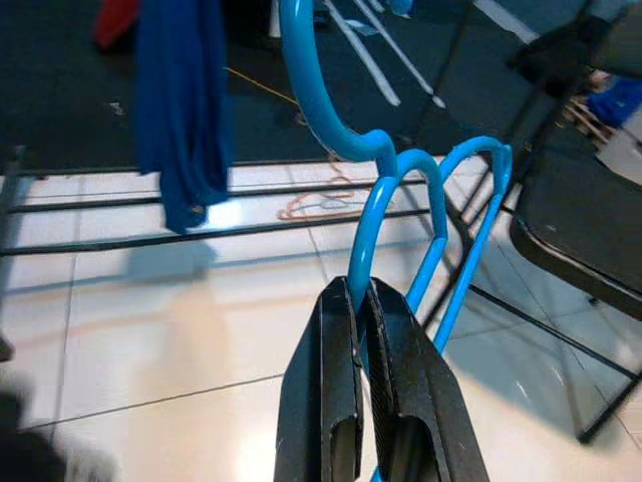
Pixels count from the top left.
**For this image, determine the depth of point 191,28. (in cm) A rough figure will do. Return JSON.**
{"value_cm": 50}

**For this image, determine the depth of point 456,389. (in cm) A rough figure will do. Return JSON.**
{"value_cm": 8}

**For this image, determine the depth of point 142,453. (in cm) A rough figure will do. Return JSON.**
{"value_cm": 69}

**For this image, determine the depth of point 274,292. (in cm) A rough figure will do. Return JSON.**
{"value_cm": 93}

**For this image, determine the depth of point 527,173. (in cm) A rough figure will do. Return JSON.**
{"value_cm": 77}

